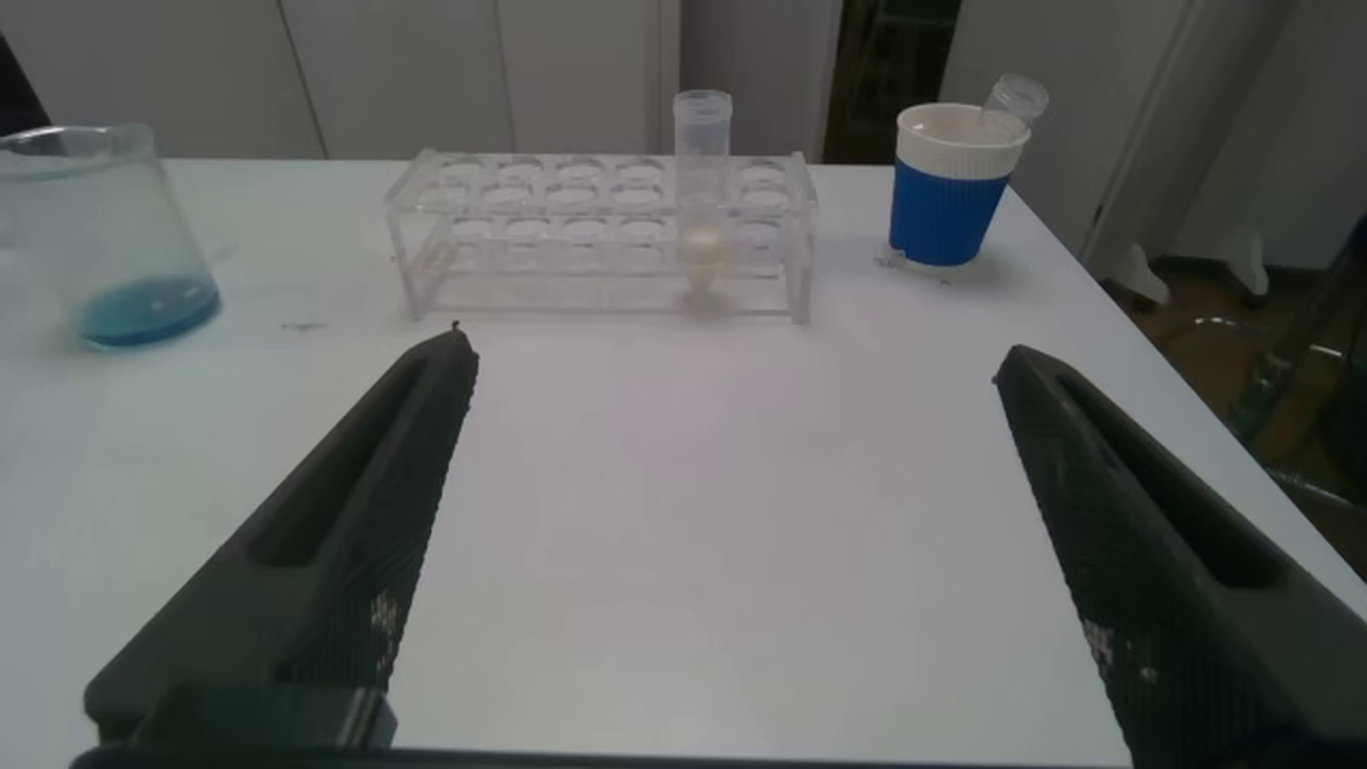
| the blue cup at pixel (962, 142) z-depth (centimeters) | 43.5 |
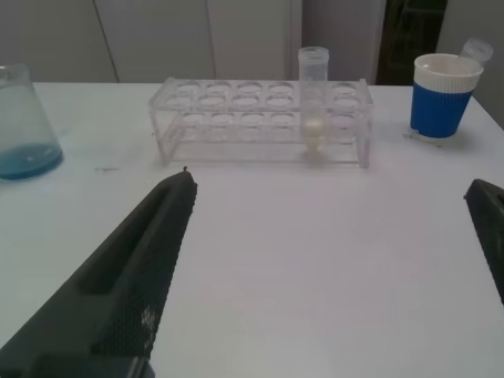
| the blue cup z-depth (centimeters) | 43.7 |
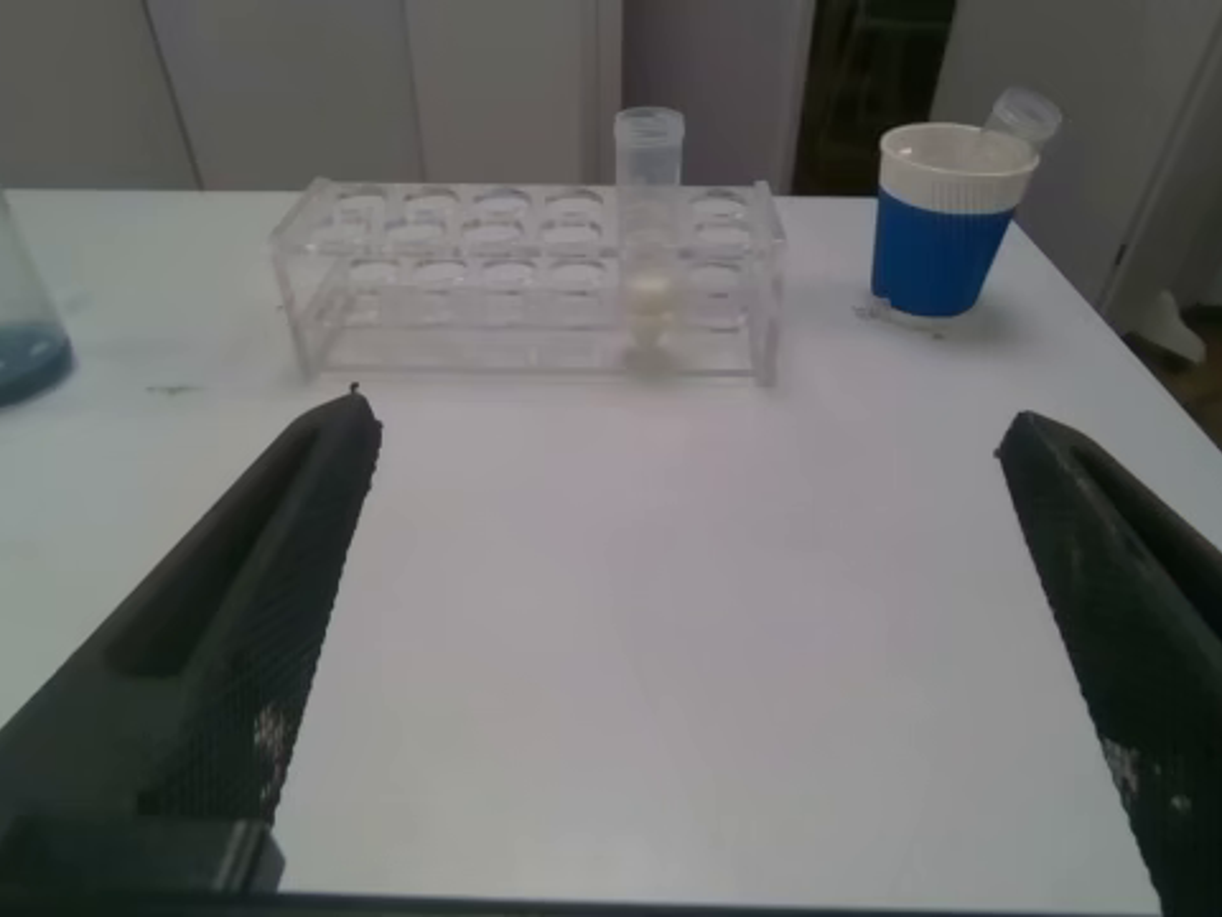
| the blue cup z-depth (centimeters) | 43.7 |
